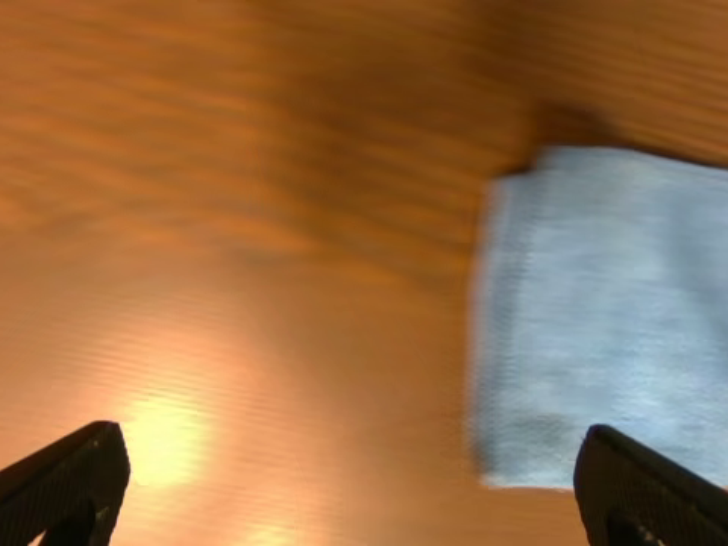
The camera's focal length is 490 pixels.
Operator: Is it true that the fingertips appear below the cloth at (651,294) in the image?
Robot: Yes.
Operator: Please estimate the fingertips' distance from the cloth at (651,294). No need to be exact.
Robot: 20 centimetres.
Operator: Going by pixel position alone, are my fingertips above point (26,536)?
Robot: Yes.
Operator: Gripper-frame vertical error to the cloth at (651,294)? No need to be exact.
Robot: Down by 4 centimetres.
